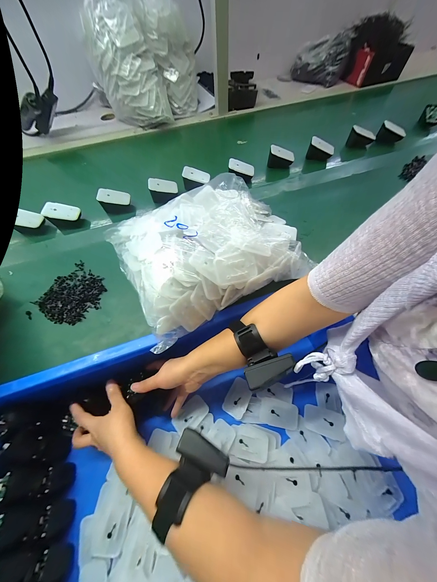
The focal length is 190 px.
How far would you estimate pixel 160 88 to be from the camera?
570 millimetres

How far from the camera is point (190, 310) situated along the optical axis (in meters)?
0.291

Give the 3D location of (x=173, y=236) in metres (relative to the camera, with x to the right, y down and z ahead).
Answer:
(-0.067, -0.080, 0.285)

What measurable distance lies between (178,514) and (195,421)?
0.163 meters

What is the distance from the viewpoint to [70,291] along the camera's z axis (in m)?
0.364

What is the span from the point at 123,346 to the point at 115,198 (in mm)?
346

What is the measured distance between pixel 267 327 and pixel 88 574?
1.418ft

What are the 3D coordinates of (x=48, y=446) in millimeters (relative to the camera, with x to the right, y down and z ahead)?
(-287, 264, 326)

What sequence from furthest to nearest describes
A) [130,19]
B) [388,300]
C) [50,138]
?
[50,138], [130,19], [388,300]

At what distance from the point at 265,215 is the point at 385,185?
36.3 cm

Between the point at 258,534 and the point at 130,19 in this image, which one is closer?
the point at 258,534

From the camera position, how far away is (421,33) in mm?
571

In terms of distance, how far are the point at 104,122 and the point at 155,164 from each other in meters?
0.233

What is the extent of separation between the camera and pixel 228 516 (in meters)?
0.204

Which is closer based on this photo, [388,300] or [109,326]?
[388,300]

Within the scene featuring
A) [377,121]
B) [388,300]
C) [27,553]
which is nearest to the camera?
[388,300]

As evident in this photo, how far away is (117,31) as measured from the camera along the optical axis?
0.488m

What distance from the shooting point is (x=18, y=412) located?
30.5cm

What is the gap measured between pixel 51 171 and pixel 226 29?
0.647m

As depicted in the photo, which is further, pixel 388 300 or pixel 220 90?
pixel 220 90

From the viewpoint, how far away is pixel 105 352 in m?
0.305

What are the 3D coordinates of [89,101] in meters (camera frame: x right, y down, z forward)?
(-0.469, -0.689, 0.701)

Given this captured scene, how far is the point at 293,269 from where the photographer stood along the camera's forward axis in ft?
1.142
